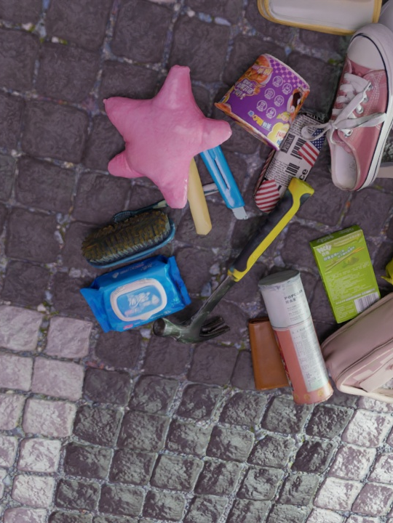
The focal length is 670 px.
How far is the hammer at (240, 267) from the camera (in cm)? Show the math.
Edges: (313, 190), (170, 337)
Real size across the view ≈ 31.7 cm
Size in the image = √((313 − 170)² + (337 − 190)²) = 205 px
Depth = focal length × real size / size in the image = 670 × 31.7 / 205 = 103.6 cm
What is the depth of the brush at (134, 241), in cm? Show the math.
Edges: (81, 252), (174, 225)
Real size across the view ≈ 14.6 cm
Size in the image = √((174 − 81)² + (252 − 225)²) = 97 px
Depth = focal length × real size / size in the image = 670 × 14.6 / 97 = 100.8 cm
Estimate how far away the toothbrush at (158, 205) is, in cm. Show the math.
Edges: (112, 217), (216, 187)
Real size across the view ≈ 16.5 cm
Size in the image = √((216 − 112)² + (217 − 187)²) = 108 px
Depth = focal length × real size / size in the image = 670 × 16.5 / 108 = 102.4 cm
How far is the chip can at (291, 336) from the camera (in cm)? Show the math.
Edges: (276, 271), (317, 403)
Real size across the view ≈ 22.5 cm
Size in the image = √((317 − 276)² + (403 − 271)²) = 138 px
Depth = focal length × real size / size in the image = 670 × 22.5 / 138 = 109.2 cm
